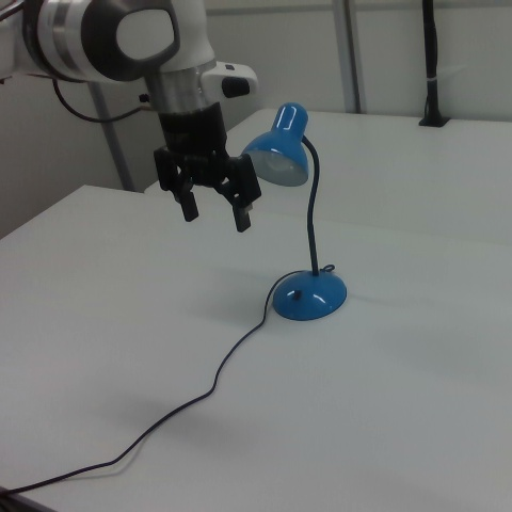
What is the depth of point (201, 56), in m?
0.738
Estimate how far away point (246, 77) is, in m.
0.763
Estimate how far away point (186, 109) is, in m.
0.751
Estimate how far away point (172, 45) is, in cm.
68.6
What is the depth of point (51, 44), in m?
0.657
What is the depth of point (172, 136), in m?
0.778
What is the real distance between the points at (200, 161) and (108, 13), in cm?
22.5
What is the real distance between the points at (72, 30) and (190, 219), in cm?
31.3
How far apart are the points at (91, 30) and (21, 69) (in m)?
0.122
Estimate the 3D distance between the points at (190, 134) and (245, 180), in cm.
8.5
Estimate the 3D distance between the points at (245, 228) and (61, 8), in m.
0.328
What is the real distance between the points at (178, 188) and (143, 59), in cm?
22.9
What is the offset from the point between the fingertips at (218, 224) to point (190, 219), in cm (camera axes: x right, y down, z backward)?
-4.1, -0.8, -1.5
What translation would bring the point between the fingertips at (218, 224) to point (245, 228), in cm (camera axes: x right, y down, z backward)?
4.3, 0.7, 3.4
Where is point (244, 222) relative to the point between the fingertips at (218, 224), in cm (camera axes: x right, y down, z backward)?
4.2, -0.1, 3.9
